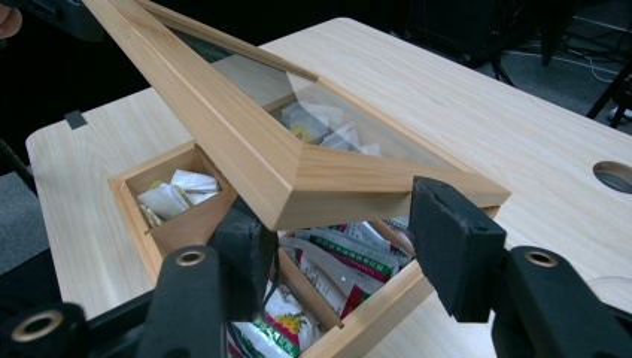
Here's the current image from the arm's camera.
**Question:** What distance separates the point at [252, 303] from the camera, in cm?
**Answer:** Close to 7.0 centimetres.

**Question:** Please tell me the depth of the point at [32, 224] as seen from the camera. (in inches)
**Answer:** Close to 43.6 inches.

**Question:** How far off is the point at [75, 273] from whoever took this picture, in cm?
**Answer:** It's roughly 30.2 centimetres from the lens.

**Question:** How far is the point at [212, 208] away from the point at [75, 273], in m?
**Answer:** 0.162 metres or so.

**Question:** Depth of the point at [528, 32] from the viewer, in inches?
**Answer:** It's about 69.3 inches away.

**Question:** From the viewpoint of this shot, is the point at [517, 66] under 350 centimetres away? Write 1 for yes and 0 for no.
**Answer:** 1

